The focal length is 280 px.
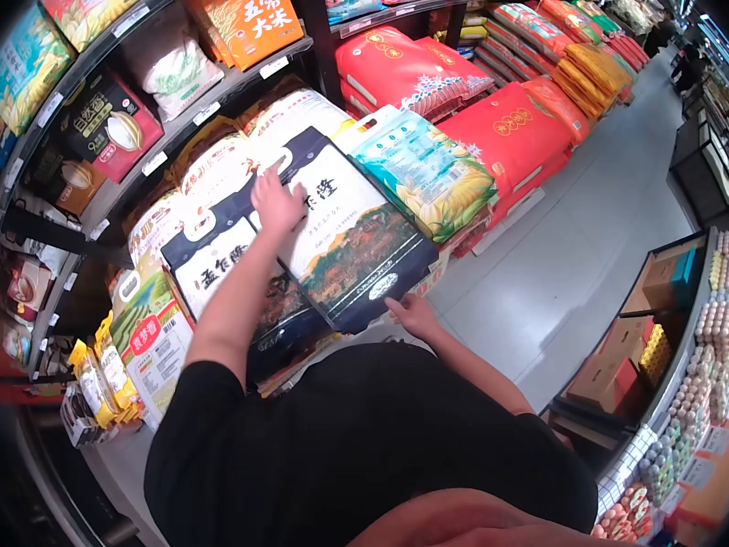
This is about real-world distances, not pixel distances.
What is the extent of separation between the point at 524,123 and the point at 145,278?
137.7 centimetres

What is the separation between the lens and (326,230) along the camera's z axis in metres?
0.606

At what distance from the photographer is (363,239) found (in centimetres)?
59.7

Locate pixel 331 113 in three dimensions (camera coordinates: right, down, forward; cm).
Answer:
(-13.8, -65.4, 101.1)

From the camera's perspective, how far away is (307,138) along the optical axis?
644mm

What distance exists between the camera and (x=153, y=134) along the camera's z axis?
24.78 inches

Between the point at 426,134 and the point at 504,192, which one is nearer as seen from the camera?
the point at 426,134

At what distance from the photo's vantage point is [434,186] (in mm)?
666

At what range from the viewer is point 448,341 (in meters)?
0.510

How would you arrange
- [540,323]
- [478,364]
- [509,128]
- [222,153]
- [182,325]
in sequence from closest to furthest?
[478,364]
[182,325]
[509,128]
[222,153]
[540,323]

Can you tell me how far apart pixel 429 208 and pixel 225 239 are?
519 millimetres

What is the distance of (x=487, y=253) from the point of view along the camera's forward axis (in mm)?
1597

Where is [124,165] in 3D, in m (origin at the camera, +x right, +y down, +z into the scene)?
(-0.805, -0.361, 0.628)

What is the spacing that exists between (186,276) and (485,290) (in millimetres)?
1554

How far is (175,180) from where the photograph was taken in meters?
0.989

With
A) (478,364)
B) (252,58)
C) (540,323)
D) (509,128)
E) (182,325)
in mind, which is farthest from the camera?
(540,323)

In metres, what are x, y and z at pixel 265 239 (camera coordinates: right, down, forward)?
(-0.177, -0.061, 0.480)

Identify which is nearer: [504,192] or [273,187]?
[273,187]

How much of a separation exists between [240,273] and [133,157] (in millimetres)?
716

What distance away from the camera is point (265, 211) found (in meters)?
0.522

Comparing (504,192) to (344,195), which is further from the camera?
(504,192)

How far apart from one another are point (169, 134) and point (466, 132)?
40.57 inches

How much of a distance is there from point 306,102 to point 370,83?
30.5 cm
